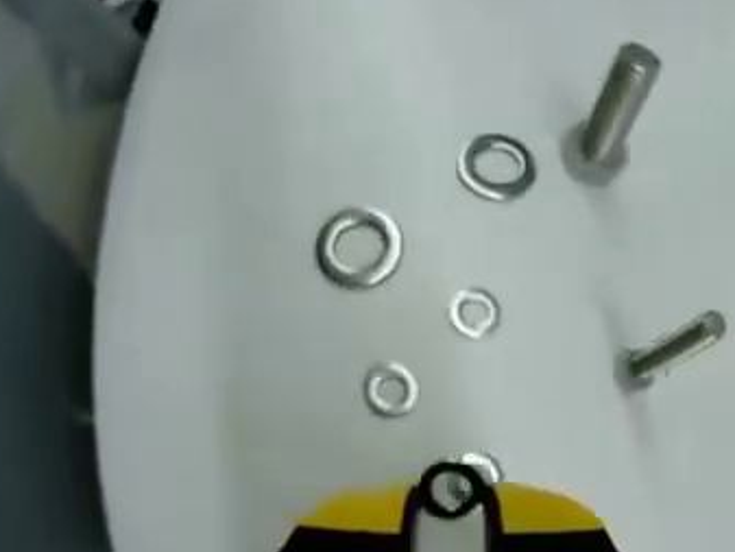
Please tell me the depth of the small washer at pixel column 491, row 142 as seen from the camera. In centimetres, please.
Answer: 21.0
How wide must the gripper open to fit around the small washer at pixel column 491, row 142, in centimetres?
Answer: 3.4
